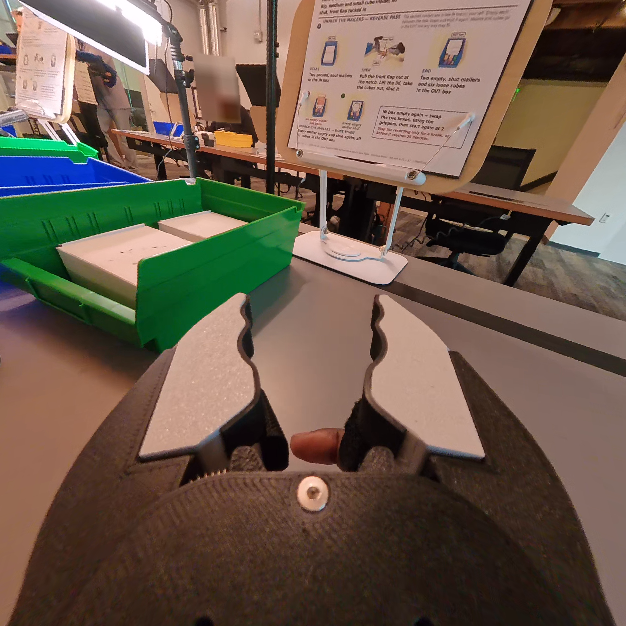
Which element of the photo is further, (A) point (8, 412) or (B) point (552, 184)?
(B) point (552, 184)

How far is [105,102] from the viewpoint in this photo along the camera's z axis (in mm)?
3280

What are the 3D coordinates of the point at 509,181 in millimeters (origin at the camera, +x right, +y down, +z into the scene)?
(1426, -953, 1903)

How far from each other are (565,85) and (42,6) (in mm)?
6837

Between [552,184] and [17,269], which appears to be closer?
[17,269]

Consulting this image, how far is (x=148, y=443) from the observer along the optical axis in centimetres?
6.2

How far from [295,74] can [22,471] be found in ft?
1.889

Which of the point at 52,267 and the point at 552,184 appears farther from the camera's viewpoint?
the point at 552,184

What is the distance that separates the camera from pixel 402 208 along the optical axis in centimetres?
442.7

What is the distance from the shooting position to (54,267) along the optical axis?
30.4 cm

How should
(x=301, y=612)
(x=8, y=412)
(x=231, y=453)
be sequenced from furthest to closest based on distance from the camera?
(x=8, y=412) > (x=231, y=453) > (x=301, y=612)

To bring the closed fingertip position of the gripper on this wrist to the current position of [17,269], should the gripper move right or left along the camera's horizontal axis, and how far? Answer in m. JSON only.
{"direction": "left", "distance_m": 0.280}

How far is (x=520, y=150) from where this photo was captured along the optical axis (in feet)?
6.012

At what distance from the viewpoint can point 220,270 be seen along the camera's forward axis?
28.0cm

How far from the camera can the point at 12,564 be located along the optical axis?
13.0cm

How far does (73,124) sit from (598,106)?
693.4cm

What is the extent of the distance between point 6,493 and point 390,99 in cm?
54.4

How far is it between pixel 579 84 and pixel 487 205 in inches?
216.31

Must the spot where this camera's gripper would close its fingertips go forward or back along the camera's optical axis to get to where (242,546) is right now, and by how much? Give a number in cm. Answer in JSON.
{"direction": "back", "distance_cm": 10.1}

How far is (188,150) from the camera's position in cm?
80.2

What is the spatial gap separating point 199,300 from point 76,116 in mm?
4697

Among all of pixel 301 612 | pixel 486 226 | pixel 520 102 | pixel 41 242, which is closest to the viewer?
pixel 301 612

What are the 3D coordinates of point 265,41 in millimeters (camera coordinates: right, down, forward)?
(-764, -4371, 4230)

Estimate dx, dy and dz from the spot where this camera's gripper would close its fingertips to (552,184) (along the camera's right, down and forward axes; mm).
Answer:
(3874, -2081, 4110)

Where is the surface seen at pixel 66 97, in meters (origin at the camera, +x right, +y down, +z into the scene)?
(-0.709, -0.618, 0.755)

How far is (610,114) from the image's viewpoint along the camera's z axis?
3209 millimetres

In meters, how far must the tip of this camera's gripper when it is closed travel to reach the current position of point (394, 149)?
0.349
